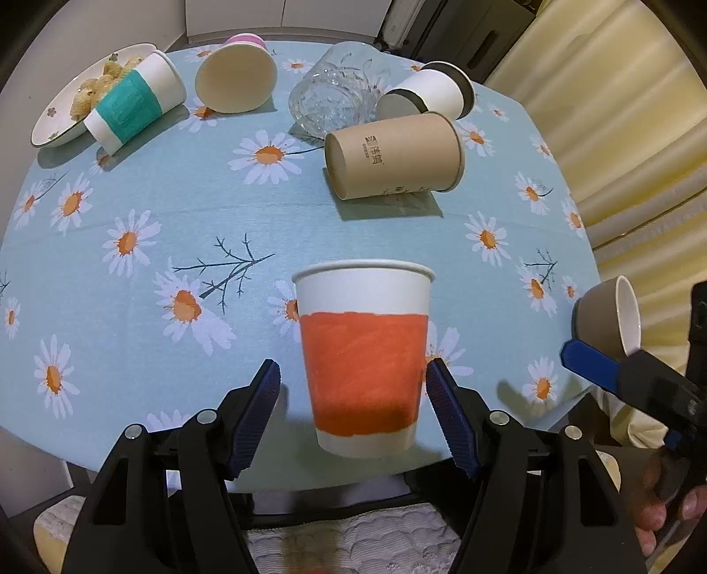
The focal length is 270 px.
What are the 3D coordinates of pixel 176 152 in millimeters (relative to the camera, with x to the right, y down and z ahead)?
(-155, -125, 176)

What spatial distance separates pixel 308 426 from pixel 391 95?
0.870 feet

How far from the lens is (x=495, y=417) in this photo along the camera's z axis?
2.92 inches

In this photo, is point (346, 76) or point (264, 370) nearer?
point (264, 370)

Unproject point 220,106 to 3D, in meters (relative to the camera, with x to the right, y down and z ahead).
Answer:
(-0.124, -0.175, 0.185)

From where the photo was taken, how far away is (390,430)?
113mm

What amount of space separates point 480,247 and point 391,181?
10.8cm

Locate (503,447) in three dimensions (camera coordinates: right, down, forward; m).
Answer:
(0.043, 0.044, 0.061)

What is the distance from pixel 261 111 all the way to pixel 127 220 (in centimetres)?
15.7

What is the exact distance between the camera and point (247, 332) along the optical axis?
16.1 centimetres

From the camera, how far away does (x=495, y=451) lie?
0.063 meters

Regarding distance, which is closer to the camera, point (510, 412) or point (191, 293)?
point (191, 293)

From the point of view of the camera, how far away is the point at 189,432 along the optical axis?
65mm

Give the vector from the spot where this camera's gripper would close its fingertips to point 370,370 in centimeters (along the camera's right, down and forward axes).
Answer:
(0.7, -0.4, -2.1)

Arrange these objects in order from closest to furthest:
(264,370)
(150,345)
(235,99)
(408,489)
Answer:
1. (264,370)
2. (150,345)
3. (235,99)
4. (408,489)

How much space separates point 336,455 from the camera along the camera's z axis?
15.5cm

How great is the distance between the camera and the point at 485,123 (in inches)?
11.55

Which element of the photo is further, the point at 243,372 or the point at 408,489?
the point at 408,489

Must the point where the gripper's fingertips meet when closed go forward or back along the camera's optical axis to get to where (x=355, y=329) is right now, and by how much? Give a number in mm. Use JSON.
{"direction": "back", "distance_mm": 21}

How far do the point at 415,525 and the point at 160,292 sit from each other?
0.490m

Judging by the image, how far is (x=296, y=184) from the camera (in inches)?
7.69

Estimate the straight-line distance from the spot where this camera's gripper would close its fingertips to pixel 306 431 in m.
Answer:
0.064

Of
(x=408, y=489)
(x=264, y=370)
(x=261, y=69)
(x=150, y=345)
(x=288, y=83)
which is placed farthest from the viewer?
(x=408, y=489)

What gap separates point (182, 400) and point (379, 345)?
0.131 m

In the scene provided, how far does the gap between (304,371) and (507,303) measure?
0.599ft

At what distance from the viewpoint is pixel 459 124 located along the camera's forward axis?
273 millimetres

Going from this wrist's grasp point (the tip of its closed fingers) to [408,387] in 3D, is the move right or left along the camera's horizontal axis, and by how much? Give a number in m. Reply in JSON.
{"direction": "right", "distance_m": 0.024}
